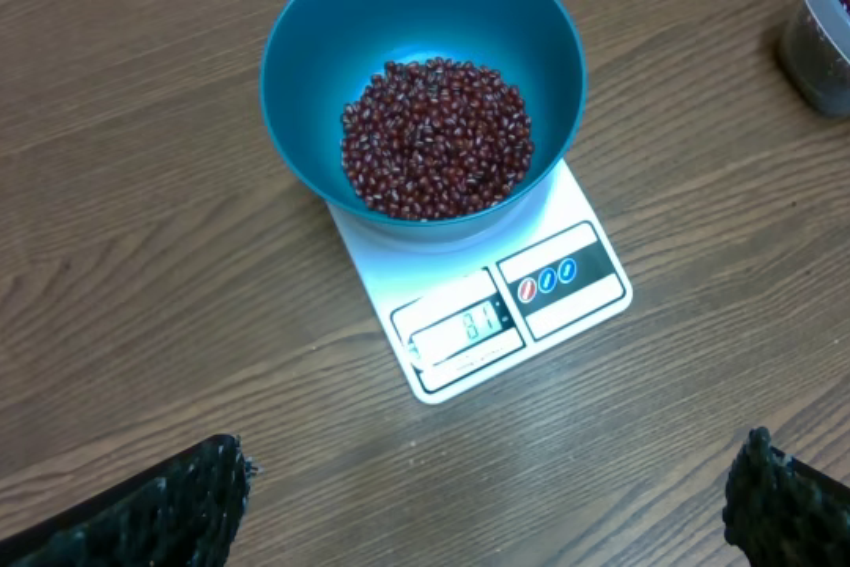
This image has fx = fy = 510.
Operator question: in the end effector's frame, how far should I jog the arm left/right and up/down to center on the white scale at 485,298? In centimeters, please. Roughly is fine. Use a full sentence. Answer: The in-plane displacement from the gripper axis to the white scale at 485,298 amounts to 1cm to the left and 8cm down.
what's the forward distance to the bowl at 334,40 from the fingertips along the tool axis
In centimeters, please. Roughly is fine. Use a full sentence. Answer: Counting only the direction the gripper points, the bowl at 334,40 is ahead of the jaw tips by 26cm.
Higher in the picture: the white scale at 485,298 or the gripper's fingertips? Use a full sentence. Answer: The white scale at 485,298 is higher in the picture.
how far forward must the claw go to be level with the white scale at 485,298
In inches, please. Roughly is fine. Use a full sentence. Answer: The gripper's remaining advance to be level with the white scale at 485,298 is 8in.
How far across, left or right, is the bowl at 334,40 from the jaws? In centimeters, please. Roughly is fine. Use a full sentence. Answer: The TCP must translate sideways to align with the bowl at 334,40, by 9cm to the left.
